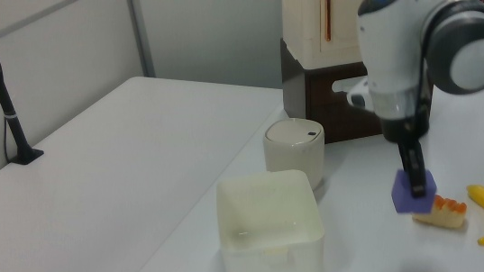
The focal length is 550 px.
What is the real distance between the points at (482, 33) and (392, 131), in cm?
22.7
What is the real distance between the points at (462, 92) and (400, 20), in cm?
13.0
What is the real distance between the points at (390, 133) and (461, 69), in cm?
19.9
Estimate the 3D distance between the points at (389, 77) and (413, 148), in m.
0.138
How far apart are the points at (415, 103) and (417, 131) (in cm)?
5.6
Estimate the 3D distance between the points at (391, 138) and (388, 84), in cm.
10.6
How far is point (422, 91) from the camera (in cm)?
82.7
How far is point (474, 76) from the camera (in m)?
0.701
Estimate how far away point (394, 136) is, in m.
0.881
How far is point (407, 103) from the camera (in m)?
0.826
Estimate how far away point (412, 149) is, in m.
0.888
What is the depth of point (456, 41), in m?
0.689
